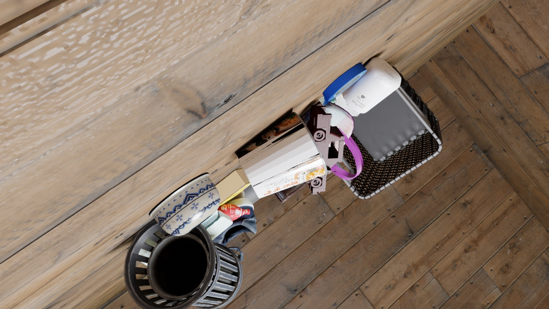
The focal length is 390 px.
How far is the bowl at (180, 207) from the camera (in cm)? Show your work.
Opposite edges: (160, 226), (215, 185)
Real size ≈ 11.2 cm
Size in pixels = √((215 - 160)² + (226 - 185)²) = 69 px
Depth = focal length × real size / size in pixels = 390 × 11.2 / 69 = 63.3 cm
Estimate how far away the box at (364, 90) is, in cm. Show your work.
Opposite edges: (391, 66), (349, 113)
Real size ≈ 13.2 cm
Size in pixels = √((391 - 349)² + (113 - 66)²) = 63 px
Depth = focal length × real size / size in pixels = 390 × 13.2 / 63 = 81.7 cm
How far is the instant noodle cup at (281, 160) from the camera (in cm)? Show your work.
Opposite edges: (247, 177), (315, 141)
Real size ≈ 13.2 cm
Size in pixels = √((315 - 247)² + (177 - 141)²) = 77 px
Depth = focal length × real size / size in pixels = 390 × 13.2 / 77 = 66.9 cm
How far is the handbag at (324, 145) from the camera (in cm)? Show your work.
Opposite edges: (316, 105), (354, 178)
Real size ≈ 17.7 cm
Size in pixels = √((354 - 316)² + (178 - 105)²) = 82 px
Depth = focal length × real size / size in pixels = 390 × 17.7 / 82 = 84.2 cm
